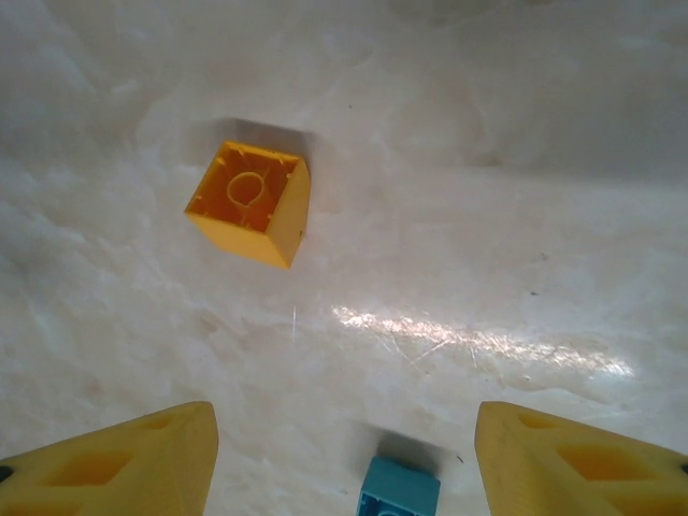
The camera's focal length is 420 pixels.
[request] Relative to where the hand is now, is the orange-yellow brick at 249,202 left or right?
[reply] left
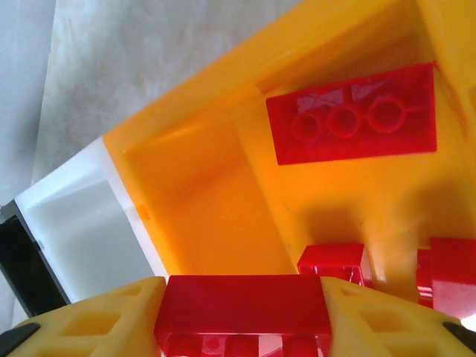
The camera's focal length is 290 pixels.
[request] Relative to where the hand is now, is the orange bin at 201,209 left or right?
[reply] left
